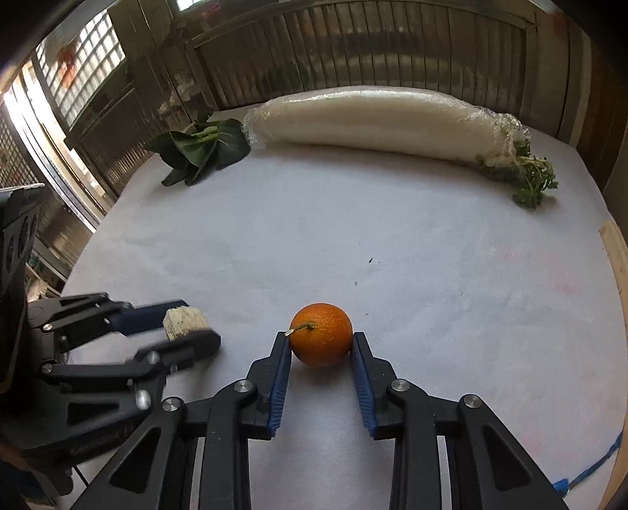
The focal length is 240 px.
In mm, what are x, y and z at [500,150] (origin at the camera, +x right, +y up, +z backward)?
(162, 112, -143)

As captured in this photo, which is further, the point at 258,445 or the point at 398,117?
the point at 398,117

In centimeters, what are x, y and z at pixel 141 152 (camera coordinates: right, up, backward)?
(-58.0, 42.0, -57.0)

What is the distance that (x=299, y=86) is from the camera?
1.144 ft

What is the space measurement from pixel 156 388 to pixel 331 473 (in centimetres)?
9.5

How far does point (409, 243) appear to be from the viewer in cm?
15.6

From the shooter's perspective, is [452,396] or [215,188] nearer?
[452,396]

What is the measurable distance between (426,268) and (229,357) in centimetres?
13.7

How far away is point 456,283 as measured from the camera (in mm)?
133

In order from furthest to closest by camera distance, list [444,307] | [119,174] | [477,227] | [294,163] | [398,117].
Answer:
[119,174] → [294,163] → [398,117] → [477,227] → [444,307]

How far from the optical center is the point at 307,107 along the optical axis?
0.656 feet

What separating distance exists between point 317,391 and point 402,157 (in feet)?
0.710

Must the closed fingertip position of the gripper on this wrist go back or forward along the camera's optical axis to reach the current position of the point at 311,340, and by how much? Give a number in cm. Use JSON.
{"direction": "back", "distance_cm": 2.1}

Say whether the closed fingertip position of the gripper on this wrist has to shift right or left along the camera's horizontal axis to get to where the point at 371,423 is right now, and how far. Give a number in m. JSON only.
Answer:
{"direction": "right", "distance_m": 0.017}

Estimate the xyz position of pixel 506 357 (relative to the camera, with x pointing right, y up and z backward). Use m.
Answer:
(0.110, -0.046, -0.102)

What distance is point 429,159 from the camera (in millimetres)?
198

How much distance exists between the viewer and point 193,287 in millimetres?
177

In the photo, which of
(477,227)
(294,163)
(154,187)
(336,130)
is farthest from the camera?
(154,187)

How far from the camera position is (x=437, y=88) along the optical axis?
274mm

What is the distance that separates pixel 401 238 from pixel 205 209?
0.641 feet

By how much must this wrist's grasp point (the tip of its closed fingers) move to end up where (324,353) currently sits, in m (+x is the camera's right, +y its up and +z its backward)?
(0.003, 0.002, 0.021)

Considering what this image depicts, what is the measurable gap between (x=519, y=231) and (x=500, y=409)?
13.5 cm

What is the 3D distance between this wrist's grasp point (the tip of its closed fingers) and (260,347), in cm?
3.7

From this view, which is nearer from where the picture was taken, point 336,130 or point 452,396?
point 452,396

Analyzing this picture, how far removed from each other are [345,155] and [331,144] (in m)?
0.024

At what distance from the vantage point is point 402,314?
0.132 metres

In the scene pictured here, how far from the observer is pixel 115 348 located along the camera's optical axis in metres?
0.163
